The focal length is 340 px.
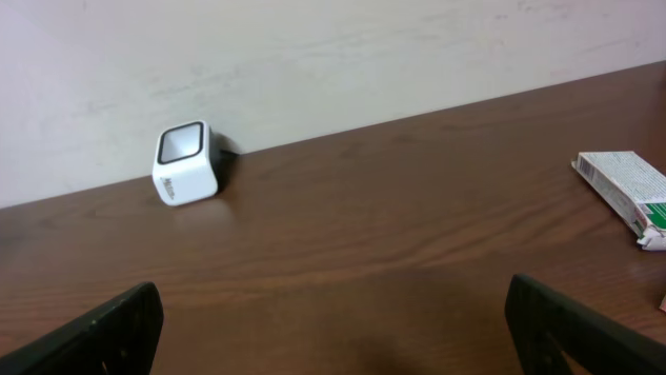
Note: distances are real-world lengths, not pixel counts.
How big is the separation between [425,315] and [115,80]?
58.1 centimetres

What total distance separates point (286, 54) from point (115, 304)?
51.5cm

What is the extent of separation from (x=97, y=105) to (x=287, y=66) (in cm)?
33.4

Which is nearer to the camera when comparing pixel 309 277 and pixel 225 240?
pixel 309 277

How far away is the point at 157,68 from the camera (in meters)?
0.54

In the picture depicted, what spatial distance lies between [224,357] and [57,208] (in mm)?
551

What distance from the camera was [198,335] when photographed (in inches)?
12.12

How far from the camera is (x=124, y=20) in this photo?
1.649 ft

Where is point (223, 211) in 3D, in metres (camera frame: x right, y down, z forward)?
(-0.153, 0.033, 0.476)

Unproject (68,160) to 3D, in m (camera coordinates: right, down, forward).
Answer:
(-0.494, -0.050, 0.626)

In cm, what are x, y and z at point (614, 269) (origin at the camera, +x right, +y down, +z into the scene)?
(22.1, 6.4, 26.9)

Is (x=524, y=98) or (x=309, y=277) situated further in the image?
(x=524, y=98)

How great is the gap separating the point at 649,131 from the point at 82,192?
91.5 cm

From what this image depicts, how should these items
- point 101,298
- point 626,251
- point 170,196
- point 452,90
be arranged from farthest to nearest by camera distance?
point 452,90
point 170,196
point 101,298
point 626,251

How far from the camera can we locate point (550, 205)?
1.124 feet

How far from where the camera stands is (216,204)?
1.626 feet

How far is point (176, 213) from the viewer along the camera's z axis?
502 mm

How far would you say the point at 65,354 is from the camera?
60 mm

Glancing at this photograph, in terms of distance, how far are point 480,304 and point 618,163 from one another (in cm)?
22.7

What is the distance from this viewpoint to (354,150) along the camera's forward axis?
0.54m

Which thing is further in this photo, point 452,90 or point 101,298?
point 452,90

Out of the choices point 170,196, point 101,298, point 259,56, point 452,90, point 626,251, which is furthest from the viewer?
point 452,90

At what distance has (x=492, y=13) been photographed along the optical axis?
1.692 ft
